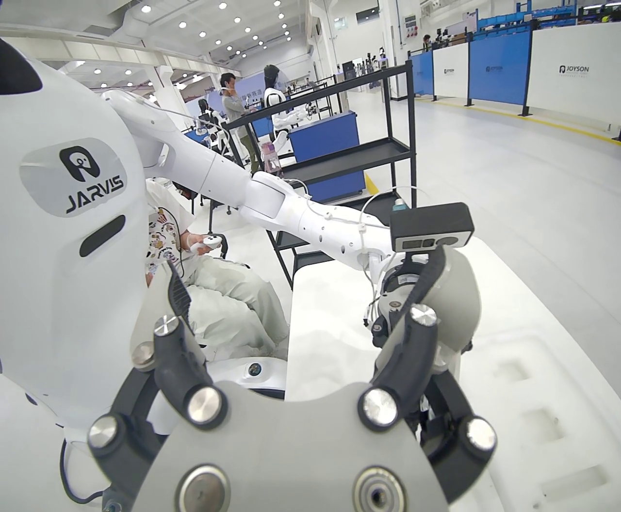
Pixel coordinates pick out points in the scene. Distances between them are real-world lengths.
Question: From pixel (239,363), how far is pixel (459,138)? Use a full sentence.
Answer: From pixel (239,363) to pixel (459,138) it is 281.2 cm.

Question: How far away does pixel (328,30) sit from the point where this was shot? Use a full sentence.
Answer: The z-distance from the camera to pixel (328,30) is 444.5 cm.

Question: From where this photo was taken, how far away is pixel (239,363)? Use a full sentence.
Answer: The depth of pixel (239,363) is 84.0 cm.

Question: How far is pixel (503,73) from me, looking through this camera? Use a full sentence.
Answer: Measured from the camera, pixel (503,73) is 230.3 cm away.

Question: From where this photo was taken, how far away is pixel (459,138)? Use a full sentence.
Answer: From where the picture was taken, pixel (459,138) is about 230.6 cm away.

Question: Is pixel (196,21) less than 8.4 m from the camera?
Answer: yes

